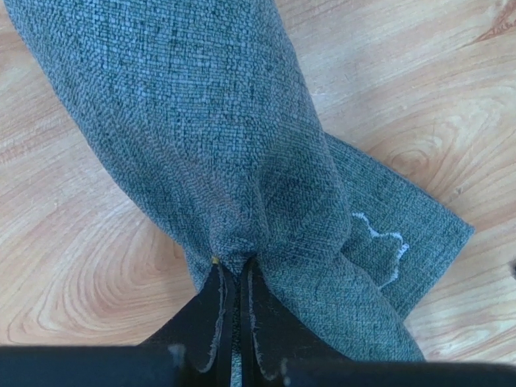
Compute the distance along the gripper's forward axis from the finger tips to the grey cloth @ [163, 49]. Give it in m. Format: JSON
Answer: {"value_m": 0.018}
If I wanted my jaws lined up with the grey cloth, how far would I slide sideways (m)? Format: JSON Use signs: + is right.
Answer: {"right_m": -0.019}
